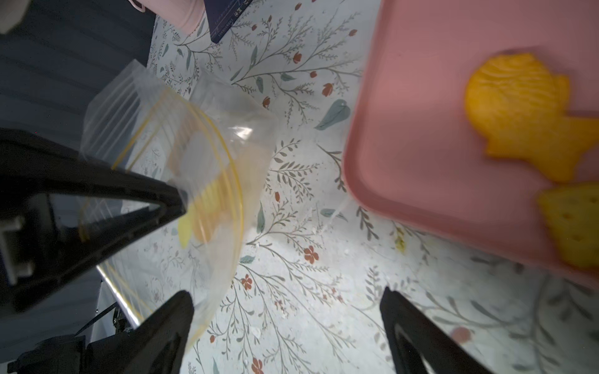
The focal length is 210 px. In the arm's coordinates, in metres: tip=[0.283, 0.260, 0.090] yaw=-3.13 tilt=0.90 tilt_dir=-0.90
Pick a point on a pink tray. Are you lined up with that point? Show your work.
Pink tray: at (419, 173)
Going straight down, the gripper lands at: (354, 276)
Offset right in the picture ≈ 0.048 m
Offset up in the picture ≈ 0.063 m
Picture right, in the arm's axes = (cos(yaw), sin(yaw)) = (cos(-3.13), sin(-3.13)) = (-1.000, -0.012)
Picture up, in the arm's axes = (-sin(yaw), cos(yaw)) = (0.012, -1.000)
Move = offset right · picture right + offset up · picture up = 0.048 · (-1.000, -0.012) + 0.063 · (0.012, -1.000) = (-0.047, -0.064) m
Goal = tip + move = (0.283, 0.260) + (-0.047, -0.064) = (0.236, 0.196) m
Length of the move = √((-0.047)² + (-0.064)²) = 0.079 m
Lined up (within 0.02 m)? 0.079 ≥ 0.02, so no
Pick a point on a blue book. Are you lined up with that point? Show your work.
Blue book: at (225, 17)
Going straight down, the gripper lands at: (354, 276)
Offset right in the picture ≈ -0.154 m
Offset up in the picture ≈ 0.294 m
Picture right, in the arm's axes = (cos(yaw), sin(yaw)) = (cos(-3.13), sin(-3.13)) = (-1.000, -0.012)
Picture up, in the arm's axes = (-sin(yaw), cos(yaw)) = (0.012, -1.000)
Move = offset right · picture right + offset up · picture up = -0.154 · (-1.000, -0.012) + 0.294 · (0.012, -1.000) = (0.158, -0.292) m
Goal = tip + move = (0.283, 0.260) + (0.158, -0.292) = (0.441, -0.032) m
Length of the move = √(0.158² + (-0.292)²) = 0.332 m
Lined up (within 0.02 m)? 0.332 ≥ 0.02, so no
